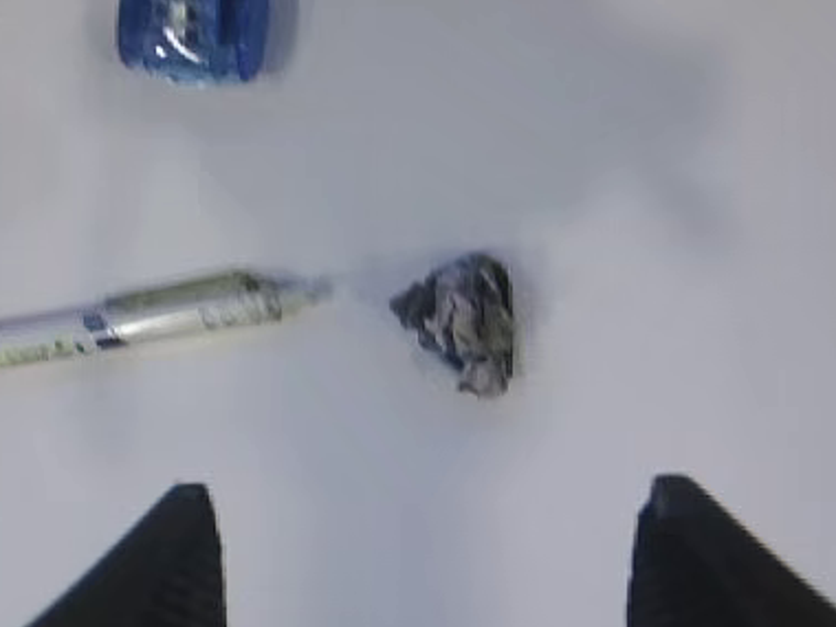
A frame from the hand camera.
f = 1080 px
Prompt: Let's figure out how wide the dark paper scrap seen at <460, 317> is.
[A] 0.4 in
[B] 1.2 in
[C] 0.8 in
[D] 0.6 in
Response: B

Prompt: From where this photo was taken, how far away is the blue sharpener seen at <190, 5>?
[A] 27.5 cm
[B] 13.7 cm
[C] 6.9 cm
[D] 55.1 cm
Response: A

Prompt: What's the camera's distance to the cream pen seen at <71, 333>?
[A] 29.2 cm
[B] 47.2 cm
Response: A

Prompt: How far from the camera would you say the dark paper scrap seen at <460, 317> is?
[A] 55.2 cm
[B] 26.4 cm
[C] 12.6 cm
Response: B

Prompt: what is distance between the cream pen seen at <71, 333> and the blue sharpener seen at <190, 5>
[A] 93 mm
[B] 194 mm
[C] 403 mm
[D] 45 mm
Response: A

